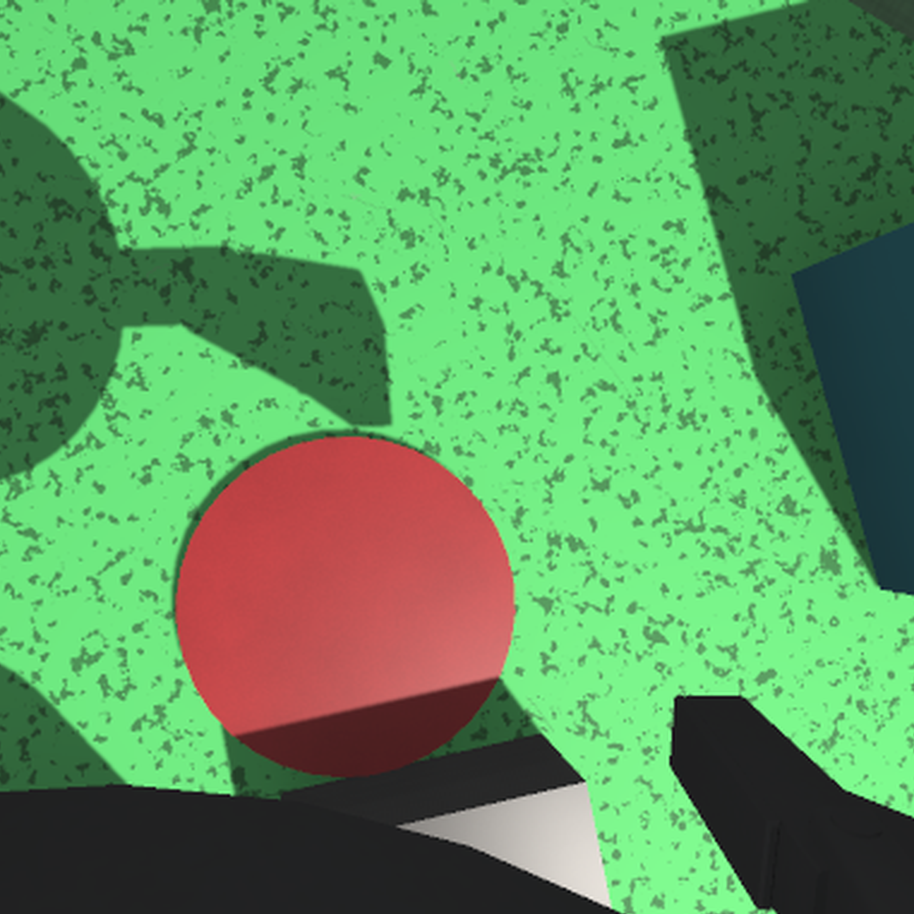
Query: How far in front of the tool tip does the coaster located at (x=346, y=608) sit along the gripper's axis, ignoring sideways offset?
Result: 3.4 inches
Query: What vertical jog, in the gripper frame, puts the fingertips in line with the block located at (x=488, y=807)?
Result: 1.9 inches down
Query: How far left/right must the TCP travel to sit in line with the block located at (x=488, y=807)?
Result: 1.3 inches right
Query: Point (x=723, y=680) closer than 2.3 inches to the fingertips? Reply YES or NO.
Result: NO
